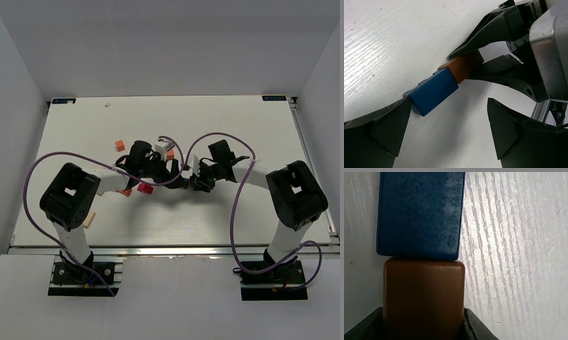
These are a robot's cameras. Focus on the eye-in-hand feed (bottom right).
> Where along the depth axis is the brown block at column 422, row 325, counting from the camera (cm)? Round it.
12 cm.
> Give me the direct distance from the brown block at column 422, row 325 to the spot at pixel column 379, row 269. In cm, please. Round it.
4 cm.
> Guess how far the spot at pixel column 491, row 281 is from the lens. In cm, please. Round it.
15 cm.
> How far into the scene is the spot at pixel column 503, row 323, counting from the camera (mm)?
155 mm.
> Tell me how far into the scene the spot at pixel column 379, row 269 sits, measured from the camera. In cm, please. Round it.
15 cm.
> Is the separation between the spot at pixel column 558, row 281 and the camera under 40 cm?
Yes.
